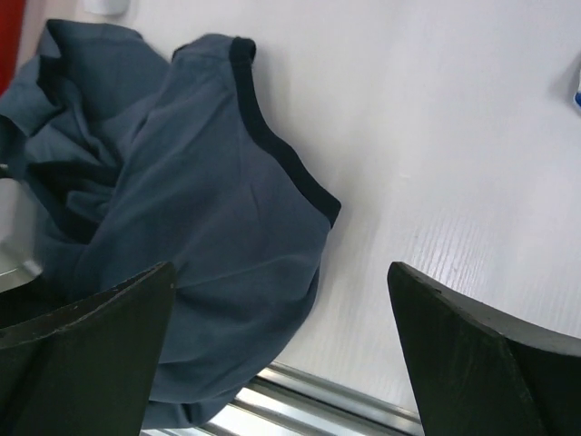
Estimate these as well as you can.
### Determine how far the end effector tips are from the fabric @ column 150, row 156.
around 0.159 m

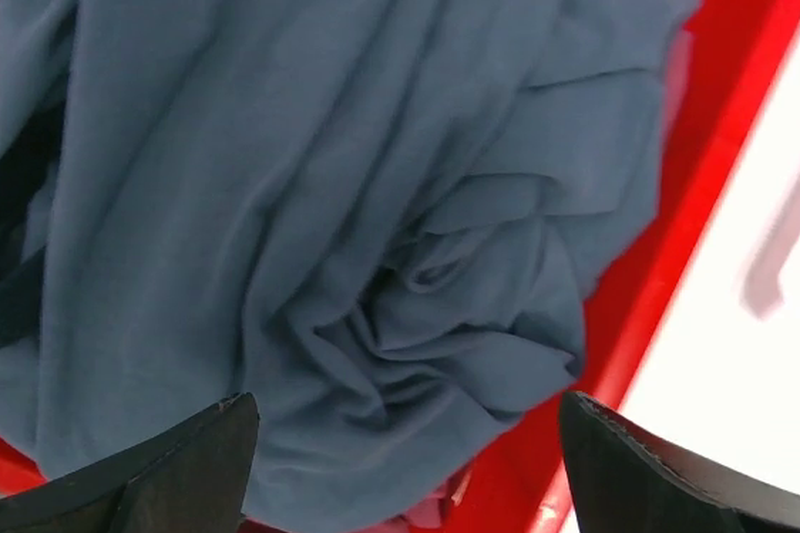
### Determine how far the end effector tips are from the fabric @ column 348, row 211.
around 0.055 m

